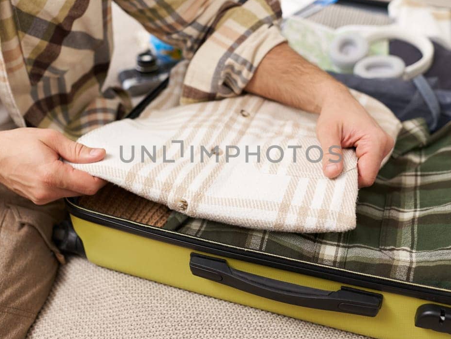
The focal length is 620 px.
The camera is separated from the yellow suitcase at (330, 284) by six hundred seventy-nine millimetres.
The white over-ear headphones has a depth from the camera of one thousand twenty-two millimetres.
